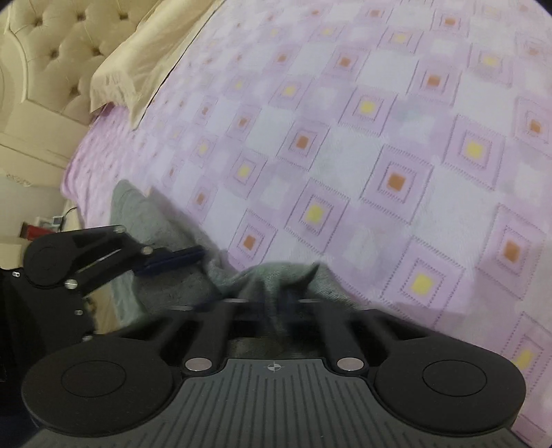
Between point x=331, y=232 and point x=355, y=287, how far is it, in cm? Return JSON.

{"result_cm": 3.6}

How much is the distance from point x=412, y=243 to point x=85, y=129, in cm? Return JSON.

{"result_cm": 109.4}

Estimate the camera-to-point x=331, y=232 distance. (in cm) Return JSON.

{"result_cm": 15.2}

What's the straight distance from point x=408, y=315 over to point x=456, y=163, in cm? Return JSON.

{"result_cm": 9.2}

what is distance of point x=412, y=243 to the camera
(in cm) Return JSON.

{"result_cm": 12.3}

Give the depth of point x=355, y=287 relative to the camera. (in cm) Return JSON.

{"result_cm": 13.7}

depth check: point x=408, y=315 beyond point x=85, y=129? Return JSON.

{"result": false}

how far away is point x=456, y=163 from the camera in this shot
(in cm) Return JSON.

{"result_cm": 12.1}

